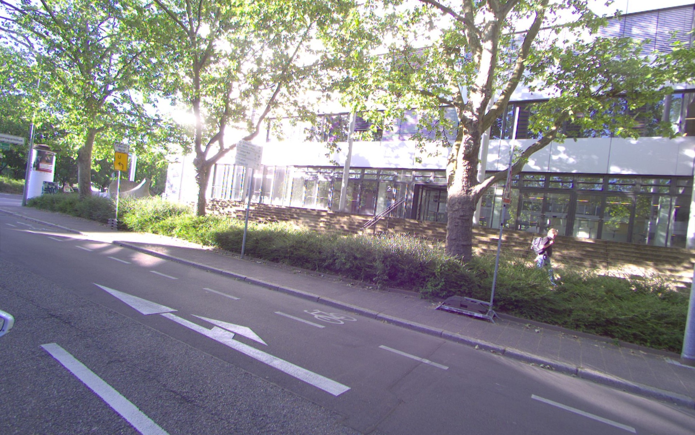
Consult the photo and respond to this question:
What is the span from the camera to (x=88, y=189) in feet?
63.5

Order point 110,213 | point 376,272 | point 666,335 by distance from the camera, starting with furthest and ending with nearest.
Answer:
point 110,213
point 376,272
point 666,335

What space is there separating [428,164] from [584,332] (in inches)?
640

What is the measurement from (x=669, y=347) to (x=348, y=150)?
16536mm

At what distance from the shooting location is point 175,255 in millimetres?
10666

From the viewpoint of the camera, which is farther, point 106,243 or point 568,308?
point 106,243

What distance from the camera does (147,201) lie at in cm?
1596

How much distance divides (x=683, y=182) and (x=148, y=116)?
30388 millimetres

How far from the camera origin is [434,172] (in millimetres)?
21989

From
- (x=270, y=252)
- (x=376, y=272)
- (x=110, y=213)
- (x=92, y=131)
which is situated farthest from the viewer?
(x=92, y=131)

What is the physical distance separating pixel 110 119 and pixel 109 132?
0.89m

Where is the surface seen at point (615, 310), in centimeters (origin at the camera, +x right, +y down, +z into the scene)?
(500, 149, 670)

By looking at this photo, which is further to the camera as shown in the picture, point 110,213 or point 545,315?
point 110,213

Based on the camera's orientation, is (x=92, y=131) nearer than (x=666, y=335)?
No

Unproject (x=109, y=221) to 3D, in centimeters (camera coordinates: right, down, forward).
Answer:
(-1114, -25, 1661)

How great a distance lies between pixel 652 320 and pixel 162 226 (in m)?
15.0

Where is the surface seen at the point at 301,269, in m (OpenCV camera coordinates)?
(-1.37, 1.17, 10.28)

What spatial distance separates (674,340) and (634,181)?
727 inches

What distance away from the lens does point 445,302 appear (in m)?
7.86

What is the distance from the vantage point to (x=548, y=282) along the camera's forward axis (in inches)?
311

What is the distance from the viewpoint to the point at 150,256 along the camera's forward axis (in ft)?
34.6

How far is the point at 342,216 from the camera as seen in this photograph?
19751mm

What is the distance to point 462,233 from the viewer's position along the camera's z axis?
28.2 feet
